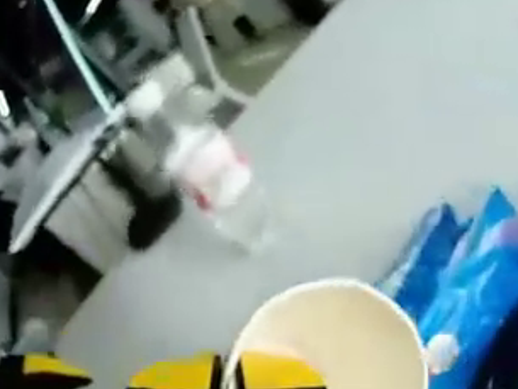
the bottle seen at x=202, y=160 width (real) (inches): 2.1
the bottle seen at x=202, y=160 z-depth (inches): 10.7
